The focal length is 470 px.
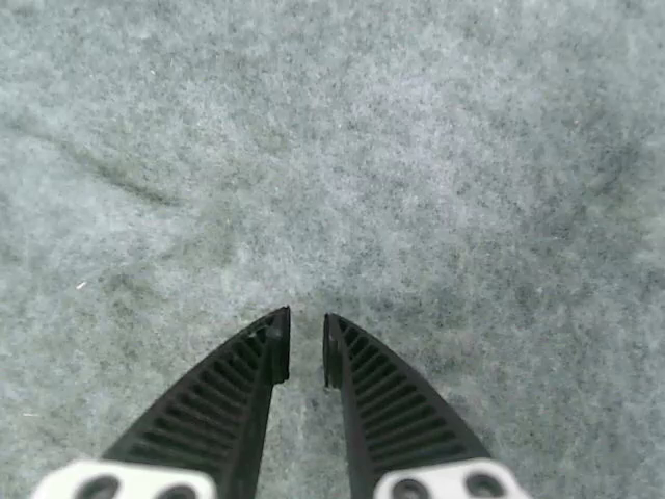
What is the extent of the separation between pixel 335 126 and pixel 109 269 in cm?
8.1

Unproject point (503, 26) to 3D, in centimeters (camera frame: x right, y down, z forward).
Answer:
(5.2, -7.2, 15.1)

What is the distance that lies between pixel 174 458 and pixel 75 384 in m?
0.079

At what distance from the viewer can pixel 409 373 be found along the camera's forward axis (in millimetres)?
104

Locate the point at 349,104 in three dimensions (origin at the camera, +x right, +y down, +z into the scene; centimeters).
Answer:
(0.2, -4.6, 14.7)

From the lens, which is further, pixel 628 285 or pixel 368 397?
pixel 628 285

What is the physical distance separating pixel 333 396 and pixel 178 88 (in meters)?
0.105

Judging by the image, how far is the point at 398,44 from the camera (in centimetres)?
15.0

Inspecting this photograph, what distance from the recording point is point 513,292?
5.60 inches

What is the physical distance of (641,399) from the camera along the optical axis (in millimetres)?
140

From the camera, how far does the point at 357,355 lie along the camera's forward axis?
0.112m

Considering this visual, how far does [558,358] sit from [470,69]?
9.3cm

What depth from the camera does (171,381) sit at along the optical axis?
0.137 m

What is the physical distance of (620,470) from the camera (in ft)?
0.452

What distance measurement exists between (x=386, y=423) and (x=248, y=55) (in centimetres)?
11.7

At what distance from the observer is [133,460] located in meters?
0.075

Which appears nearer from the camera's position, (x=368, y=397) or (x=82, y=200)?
(x=368, y=397)

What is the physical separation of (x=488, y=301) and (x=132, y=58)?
13.3cm

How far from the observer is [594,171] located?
0.147 m

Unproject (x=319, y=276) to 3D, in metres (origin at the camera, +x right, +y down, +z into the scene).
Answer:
(-0.007, 0.008, 0.141)

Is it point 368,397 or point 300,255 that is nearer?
point 368,397
